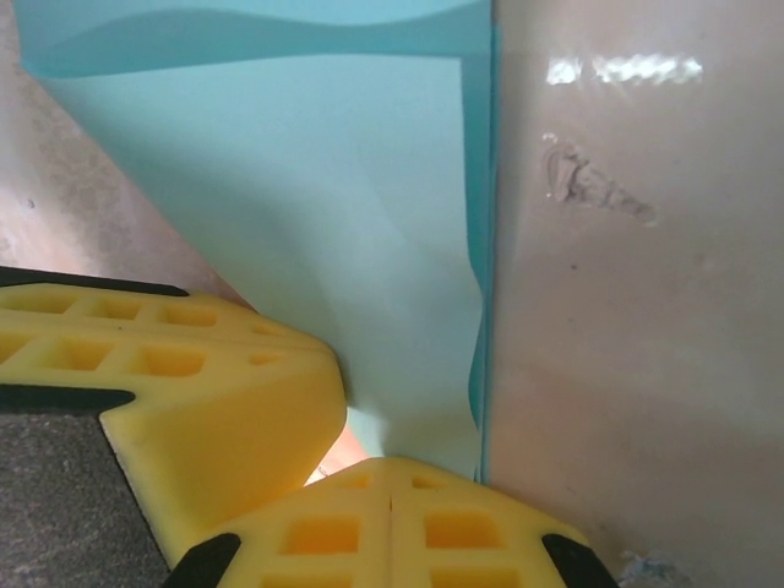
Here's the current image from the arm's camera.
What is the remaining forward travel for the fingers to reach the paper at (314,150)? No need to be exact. About 6 millimetres.
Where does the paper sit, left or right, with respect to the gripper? Left.
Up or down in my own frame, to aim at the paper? Up.
